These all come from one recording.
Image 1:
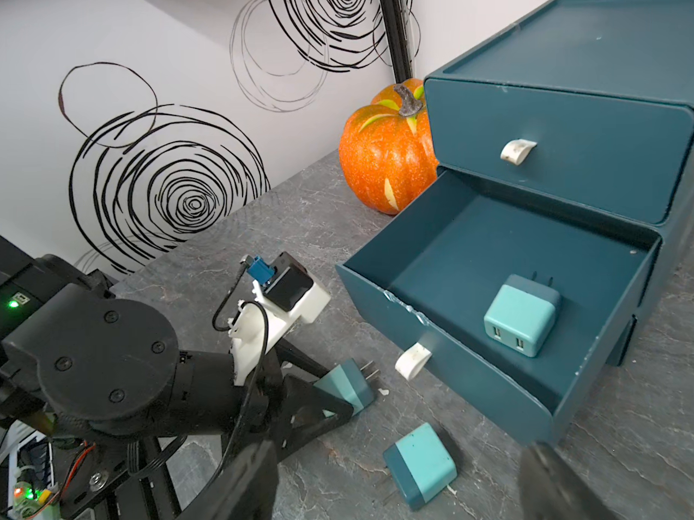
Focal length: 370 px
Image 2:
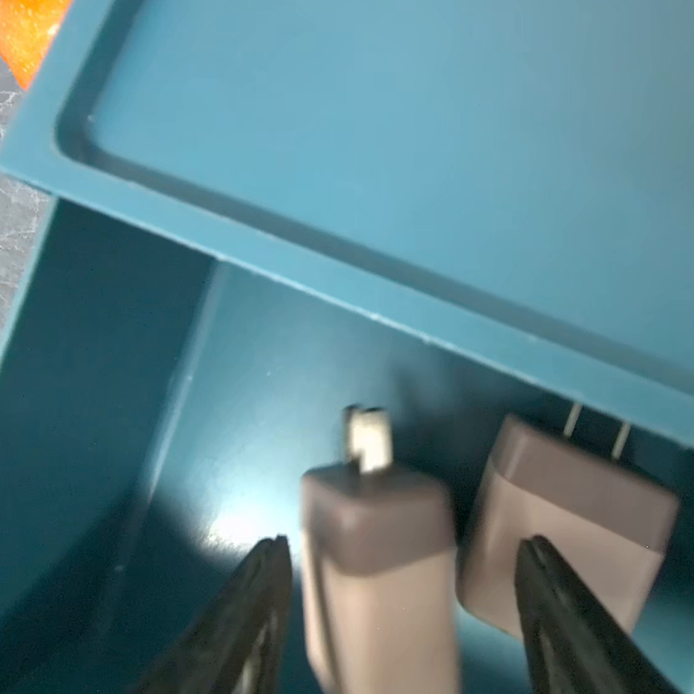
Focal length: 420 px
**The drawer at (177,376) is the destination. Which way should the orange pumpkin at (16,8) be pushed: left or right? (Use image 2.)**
right

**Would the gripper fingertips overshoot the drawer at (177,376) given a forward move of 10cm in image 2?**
Yes.

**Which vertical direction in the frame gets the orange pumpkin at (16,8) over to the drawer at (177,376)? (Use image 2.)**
down

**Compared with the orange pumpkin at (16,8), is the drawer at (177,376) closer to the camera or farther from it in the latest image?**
closer

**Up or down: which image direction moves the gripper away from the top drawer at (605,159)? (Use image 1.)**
down

